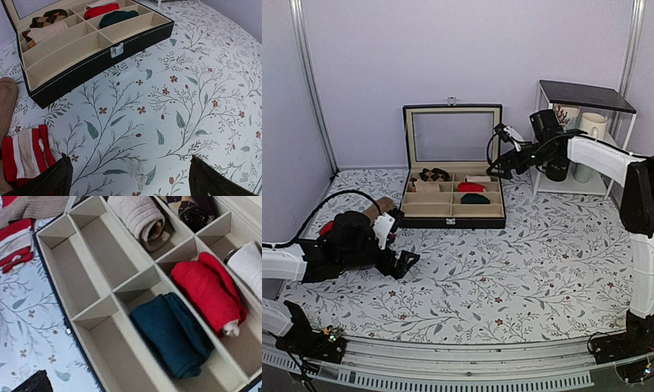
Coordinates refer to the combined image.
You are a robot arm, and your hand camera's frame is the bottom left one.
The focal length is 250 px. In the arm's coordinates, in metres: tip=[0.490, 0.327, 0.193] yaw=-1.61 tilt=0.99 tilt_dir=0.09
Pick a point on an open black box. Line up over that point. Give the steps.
Open black box: pixel (102, 377)
Where the gripper would land: (189, 388)
Error right in the image: about -0.084 m
Error up in the image: about 0.013 m
Image right, in the arm's axes = (cos(yaw), sin(yaw)) = (cos(-1.61), sin(-1.61)) = (-0.039, -0.999)
Image up, in the arm's axes = (-sin(yaw), cos(yaw)) = (0.999, -0.039)
Move = error right * image right + error up * image up = -0.084 * (-0.039, -0.999) + 0.013 * (0.999, -0.039) = (0.016, 0.083) m
Goal = tip + move = (0.490, 0.327) + (0.016, 0.083) = (0.506, 0.410) m
Length of the move = sqrt(0.016^2 + 0.083^2) = 0.085 m
Lined up already (within 0.02 m)? 0.085 >= 0.02, so no
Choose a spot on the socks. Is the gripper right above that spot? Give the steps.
Socks: pixel (171, 334)
Where the gripper would land: (189, 388)
Error right in the image: about -0.011 m
Error up in the image: about 0.055 m
Image right, in the arm's axes = (cos(yaw), sin(yaw)) = (cos(-1.61), sin(-1.61)) = (-0.039, -0.999)
Image up, in the arm's axes = (-sin(yaw), cos(yaw)) = (0.999, -0.039)
Move = error right * image right + error up * image up = -0.011 * (-0.039, -0.999) + 0.055 * (0.999, -0.039) = (0.055, 0.009) m
Goal = tip + move = (0.490, 0.327) + (0.055, 0.009) = (0.545, 0.336) m
Length of the move = sqrt(0.055^2 + 0.009^2) = 0.056 m
Lined up (within 0.02 m)? 0.056 >= 0.02, so no
